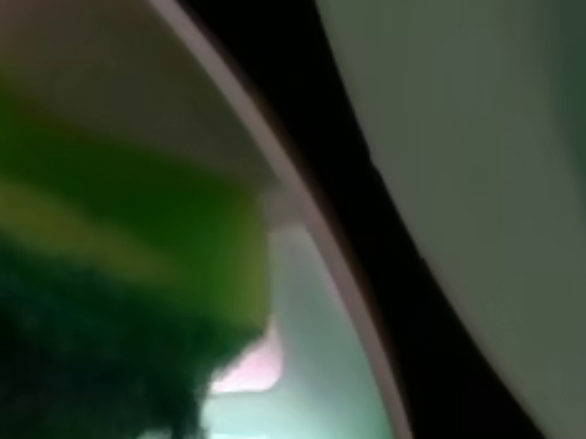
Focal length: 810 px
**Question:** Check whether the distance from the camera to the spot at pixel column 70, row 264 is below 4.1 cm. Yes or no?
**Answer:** No

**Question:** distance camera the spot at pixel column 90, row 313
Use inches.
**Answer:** About 3.9 in

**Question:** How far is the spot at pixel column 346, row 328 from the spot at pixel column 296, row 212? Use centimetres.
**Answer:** About 1.4 cm

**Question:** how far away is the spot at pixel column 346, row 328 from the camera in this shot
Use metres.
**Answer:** About 0.092 m

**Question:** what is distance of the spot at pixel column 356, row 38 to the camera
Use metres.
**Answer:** About 0.079 m

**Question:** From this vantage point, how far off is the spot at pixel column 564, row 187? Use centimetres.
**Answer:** About 7.8 cm

